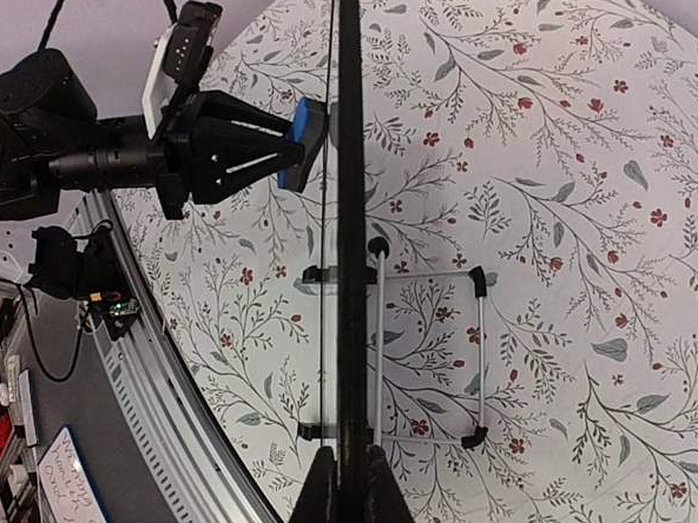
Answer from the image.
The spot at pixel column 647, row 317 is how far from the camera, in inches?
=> About 10.8 inches
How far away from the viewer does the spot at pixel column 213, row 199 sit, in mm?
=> About 286 millimeters
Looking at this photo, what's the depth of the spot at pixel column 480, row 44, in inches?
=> About 15.3 inches
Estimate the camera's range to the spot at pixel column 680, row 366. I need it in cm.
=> About 25.1 centimeters
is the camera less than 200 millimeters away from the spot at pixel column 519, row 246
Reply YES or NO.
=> NO
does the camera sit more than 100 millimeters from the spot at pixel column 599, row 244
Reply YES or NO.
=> YES
